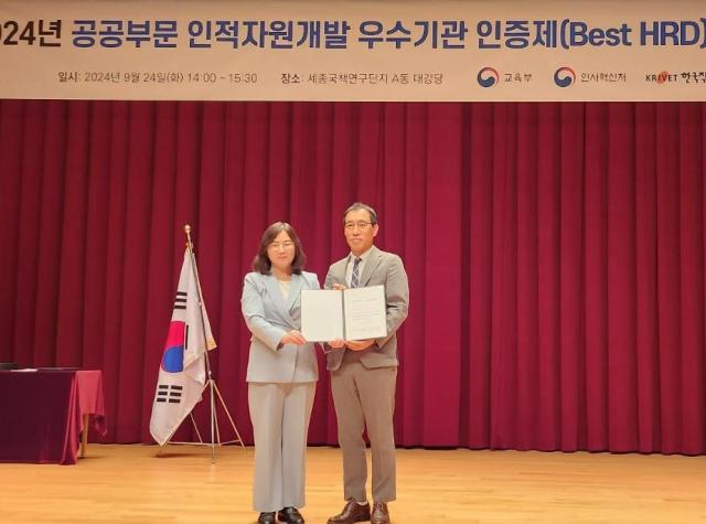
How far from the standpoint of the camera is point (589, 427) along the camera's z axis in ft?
20.2

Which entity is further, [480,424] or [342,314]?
[480,424]

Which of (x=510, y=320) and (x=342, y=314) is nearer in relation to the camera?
(x=342, y=314)

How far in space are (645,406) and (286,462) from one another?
366 centimetres

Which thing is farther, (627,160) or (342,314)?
(627,160)

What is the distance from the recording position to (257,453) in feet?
11.1

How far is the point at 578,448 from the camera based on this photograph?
245 inches

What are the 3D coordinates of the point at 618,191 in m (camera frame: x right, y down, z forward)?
(2.02, -0.54, 6.32)

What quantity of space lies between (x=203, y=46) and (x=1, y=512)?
11.9ft

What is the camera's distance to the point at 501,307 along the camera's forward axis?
6316 millimetres

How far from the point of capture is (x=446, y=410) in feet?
20.5

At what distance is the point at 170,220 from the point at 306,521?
3543 millimetres

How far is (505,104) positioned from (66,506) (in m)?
4.36

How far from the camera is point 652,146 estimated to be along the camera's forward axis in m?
6.33

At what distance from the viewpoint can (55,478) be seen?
4648 millimetres

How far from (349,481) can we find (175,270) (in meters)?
3.43

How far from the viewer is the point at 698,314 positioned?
619 centimetres

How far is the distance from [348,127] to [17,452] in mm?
3350

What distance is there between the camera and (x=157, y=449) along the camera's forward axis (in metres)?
6.06

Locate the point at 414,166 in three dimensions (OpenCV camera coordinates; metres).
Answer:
(0.48, -0.75, 6.48)

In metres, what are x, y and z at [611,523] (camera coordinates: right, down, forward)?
(1.12, 1.14, 3.60)
